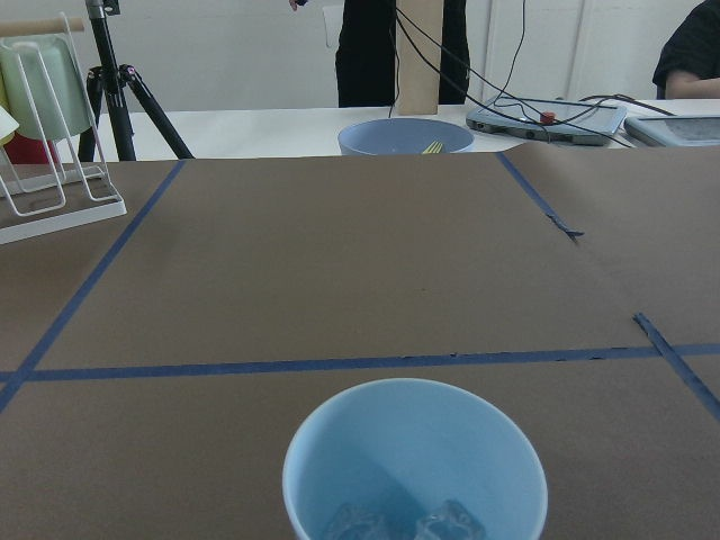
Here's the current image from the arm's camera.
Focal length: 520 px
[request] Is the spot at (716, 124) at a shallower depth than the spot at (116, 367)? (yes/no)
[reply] no
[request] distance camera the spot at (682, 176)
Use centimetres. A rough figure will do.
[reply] 59 centimetres
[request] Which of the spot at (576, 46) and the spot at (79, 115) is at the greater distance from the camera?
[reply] the spot at (576, 46)
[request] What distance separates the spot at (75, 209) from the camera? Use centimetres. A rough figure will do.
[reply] 51 centimetres
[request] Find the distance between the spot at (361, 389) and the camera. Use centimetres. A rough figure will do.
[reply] 18 centimetres
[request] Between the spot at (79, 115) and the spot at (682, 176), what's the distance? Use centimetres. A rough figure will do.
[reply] 65 centimetres
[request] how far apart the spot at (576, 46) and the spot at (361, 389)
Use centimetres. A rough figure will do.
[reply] 269 centimetres
